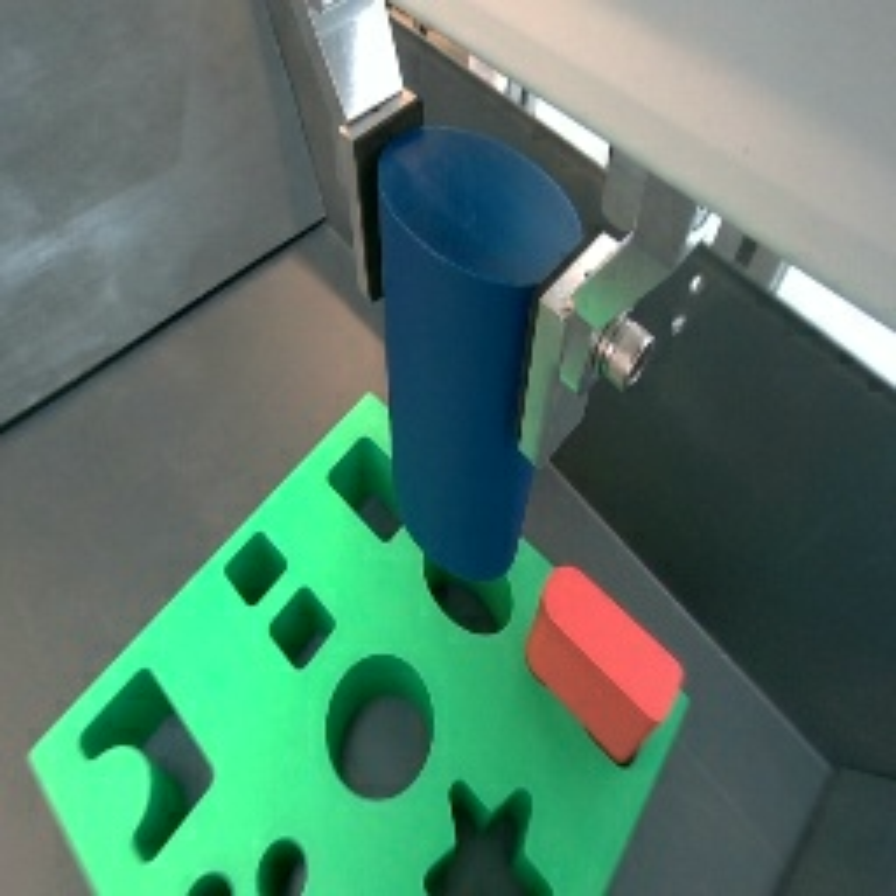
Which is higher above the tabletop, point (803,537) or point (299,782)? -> Point (803,537).
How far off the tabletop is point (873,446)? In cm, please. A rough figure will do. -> 13 cm.
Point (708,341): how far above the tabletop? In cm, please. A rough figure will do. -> 12 cm.
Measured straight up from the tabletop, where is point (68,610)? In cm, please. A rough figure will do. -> 0 cm.
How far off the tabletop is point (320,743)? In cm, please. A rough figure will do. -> 5 cm.
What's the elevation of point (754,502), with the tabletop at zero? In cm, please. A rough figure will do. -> 7 cm.
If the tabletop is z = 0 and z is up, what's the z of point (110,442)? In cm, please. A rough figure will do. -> 0 cm.
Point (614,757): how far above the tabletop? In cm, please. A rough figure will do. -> 5 cm.
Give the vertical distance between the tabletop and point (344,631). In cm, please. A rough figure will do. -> 5 cm.
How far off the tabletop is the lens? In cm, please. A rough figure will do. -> 33 cm.
